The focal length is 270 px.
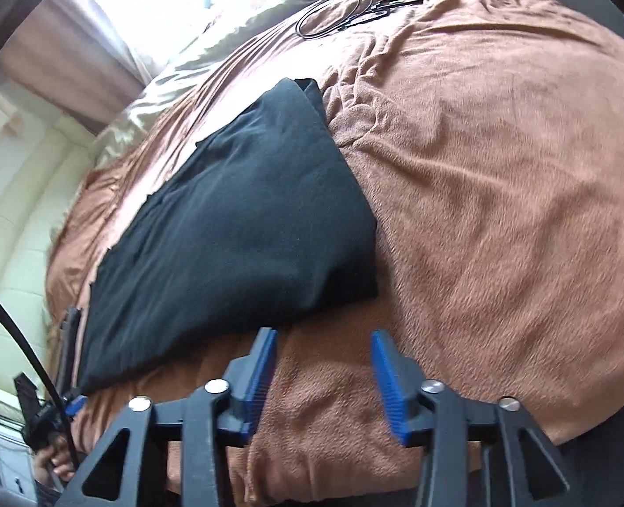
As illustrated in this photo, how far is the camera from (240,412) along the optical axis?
70 mm

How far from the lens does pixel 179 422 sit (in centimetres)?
6.5

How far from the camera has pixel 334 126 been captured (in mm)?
237

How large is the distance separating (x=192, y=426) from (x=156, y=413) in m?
0.019

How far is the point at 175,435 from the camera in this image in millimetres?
65

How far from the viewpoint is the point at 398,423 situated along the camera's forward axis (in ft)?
0.221

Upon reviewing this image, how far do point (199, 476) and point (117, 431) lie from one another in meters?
0.034

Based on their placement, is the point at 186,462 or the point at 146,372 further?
the point at 146,372

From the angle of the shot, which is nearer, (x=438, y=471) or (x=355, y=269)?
(x=438, y=471)

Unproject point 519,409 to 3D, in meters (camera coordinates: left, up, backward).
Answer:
(-0.062, -0.047, -0.056)

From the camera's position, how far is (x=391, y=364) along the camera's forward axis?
0.088 m

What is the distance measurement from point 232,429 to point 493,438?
77 millimetres

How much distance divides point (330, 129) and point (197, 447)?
0.813 feet

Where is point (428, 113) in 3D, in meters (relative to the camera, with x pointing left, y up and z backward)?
(-0.092, 0.114, -0.189)

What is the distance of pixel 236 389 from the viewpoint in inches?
3.05

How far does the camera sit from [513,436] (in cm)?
4.8

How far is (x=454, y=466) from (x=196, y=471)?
0.060 metres

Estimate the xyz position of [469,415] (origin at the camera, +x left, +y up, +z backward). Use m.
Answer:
(-0.047, -0.049, -0.063)

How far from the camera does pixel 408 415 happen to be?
0.066 meters

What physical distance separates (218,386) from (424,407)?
6.4 centimetres
